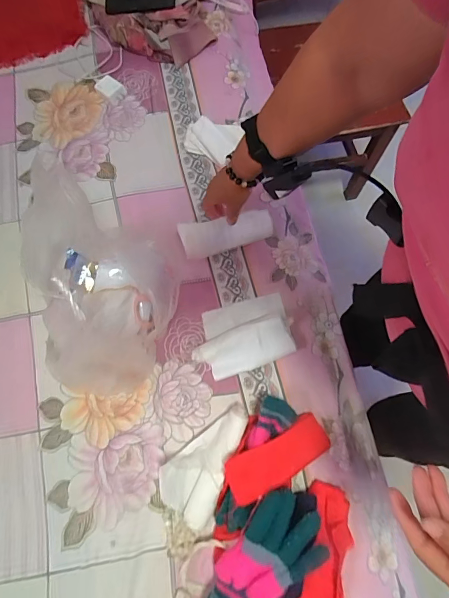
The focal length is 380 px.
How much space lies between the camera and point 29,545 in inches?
24.66

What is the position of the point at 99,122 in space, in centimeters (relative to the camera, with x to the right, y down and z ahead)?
(-28.7, -40.7, 81.2)

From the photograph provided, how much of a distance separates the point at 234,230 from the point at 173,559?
51.4cm

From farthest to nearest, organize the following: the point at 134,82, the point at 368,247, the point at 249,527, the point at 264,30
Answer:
the point at 368,247, the point at 264,30, the point at 134,82, the point at 249,527

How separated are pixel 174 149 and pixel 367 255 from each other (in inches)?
32.79

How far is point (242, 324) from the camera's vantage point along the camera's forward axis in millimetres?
680

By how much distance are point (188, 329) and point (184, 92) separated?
546 millimetres

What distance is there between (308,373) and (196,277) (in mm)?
261

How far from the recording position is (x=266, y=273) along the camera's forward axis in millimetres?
699

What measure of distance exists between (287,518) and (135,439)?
26.0 cm

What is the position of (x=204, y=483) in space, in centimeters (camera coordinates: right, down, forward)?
(-3.3, 27.8, 62.2)

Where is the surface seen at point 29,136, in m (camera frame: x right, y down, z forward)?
(-0.448, -0.376, 0.817)

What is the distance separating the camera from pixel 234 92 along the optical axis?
79.6cm

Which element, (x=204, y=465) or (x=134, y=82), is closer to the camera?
(x=204, y=465)

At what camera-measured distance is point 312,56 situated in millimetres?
327

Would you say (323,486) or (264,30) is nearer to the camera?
(323,486)

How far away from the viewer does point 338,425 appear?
0.636m

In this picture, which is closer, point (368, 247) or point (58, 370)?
point (58, 370)

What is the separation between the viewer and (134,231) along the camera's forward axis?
27.45 inches

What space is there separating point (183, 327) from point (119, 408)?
6.79 inches

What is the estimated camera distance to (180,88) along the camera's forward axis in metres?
0.822

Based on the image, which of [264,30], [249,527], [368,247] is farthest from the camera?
[368,247]

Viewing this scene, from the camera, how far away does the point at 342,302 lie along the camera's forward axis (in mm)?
1331
